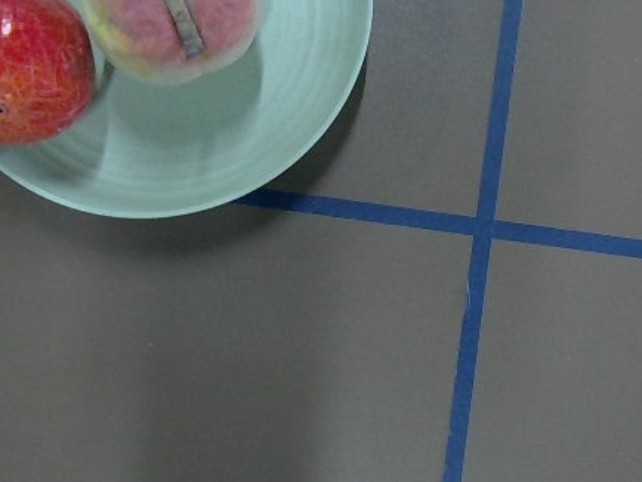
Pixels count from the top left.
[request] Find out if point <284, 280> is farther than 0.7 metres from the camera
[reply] No
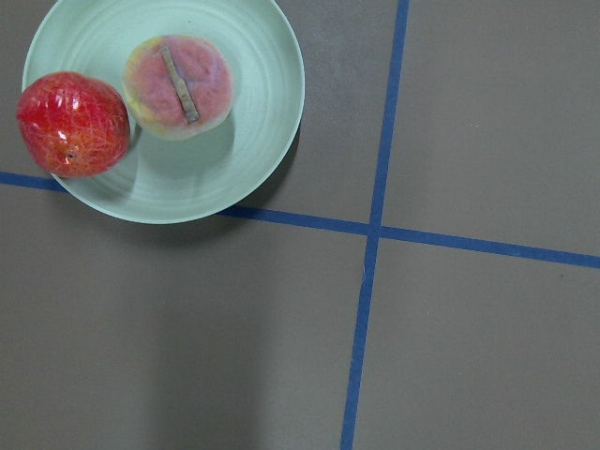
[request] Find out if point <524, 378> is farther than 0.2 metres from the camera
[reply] Yes
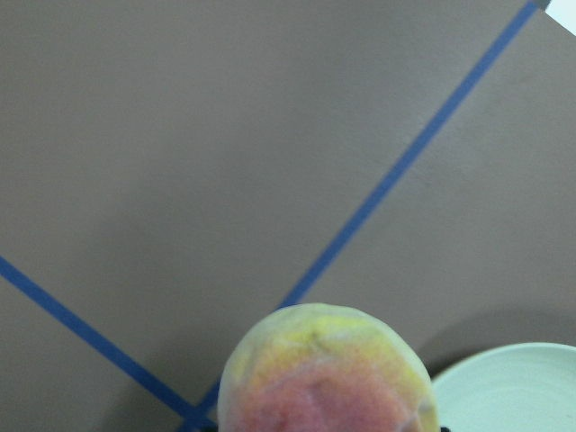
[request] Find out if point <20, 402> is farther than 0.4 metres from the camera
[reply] No
